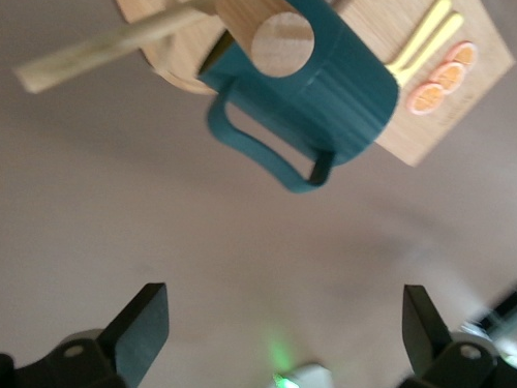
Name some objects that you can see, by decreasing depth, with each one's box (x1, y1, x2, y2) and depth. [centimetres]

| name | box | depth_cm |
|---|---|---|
| orange slice | [406, 82, 446, 115] | 60.5 |
| orange slice | [429, 62, 466, 94] | 59.6 |
| orange slice | [445, 41, 479, 70] | 58.3 |
| yellow handled utensil | [395, 12, 464, 87] | 53.2 |

